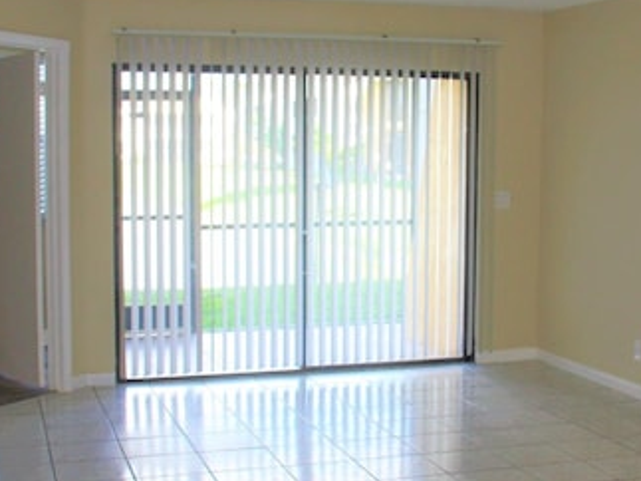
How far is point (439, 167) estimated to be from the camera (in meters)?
7.08

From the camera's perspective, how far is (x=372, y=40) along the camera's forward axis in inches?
267

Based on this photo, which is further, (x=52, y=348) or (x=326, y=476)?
(x=52, y=348)

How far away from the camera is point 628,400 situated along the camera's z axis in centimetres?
619

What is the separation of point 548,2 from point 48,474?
4.26 meters

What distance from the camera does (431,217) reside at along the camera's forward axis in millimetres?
7093

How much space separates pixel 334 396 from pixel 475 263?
1575 mm

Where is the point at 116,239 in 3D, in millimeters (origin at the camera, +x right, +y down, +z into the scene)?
(-1297, -6, 6529)

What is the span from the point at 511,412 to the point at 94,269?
9.01 feet

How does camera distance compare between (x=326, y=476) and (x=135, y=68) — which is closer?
(x=326, y=476)

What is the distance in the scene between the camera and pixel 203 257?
21.8 ft

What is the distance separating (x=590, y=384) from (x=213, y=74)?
3185 millimetres

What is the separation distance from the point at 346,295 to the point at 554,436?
1.99 m

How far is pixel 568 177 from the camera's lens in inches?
274

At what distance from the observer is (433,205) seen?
7.10 m

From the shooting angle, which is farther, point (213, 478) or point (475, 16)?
point (475, 16)

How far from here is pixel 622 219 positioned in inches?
250

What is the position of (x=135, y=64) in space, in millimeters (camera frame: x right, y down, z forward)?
(-1158, -1105, 6446)

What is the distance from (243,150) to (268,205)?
1.33ft

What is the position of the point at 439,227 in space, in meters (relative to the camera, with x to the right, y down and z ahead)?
(0.84, -0.09, 7.13)

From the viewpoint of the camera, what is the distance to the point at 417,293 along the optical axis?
715 centimetres
